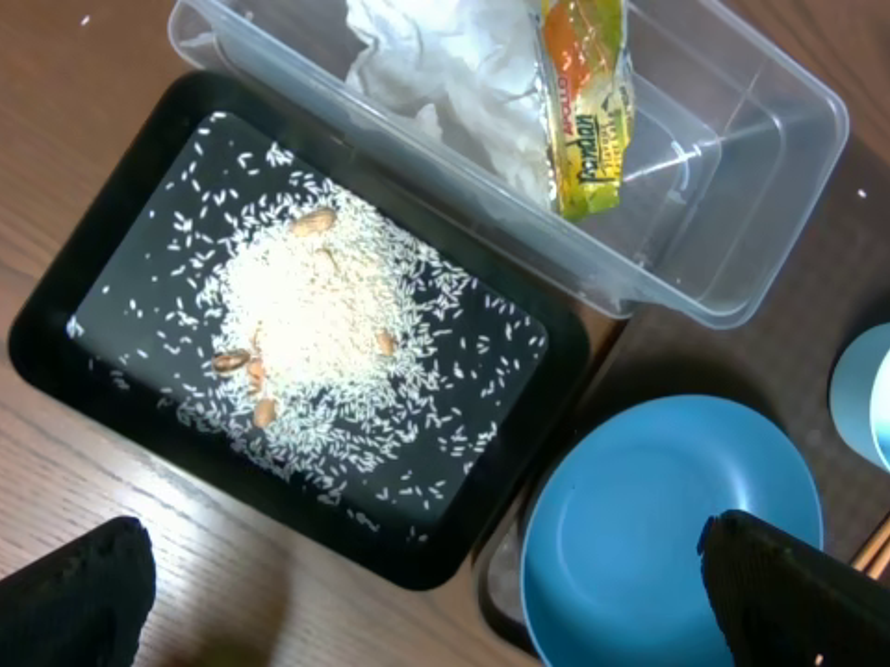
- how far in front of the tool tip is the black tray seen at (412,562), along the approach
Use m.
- Looks like 0.205 m.
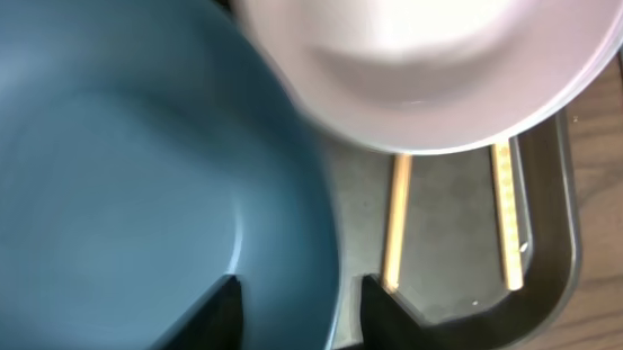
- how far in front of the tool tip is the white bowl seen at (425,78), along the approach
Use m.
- Looks like 0.090 m.
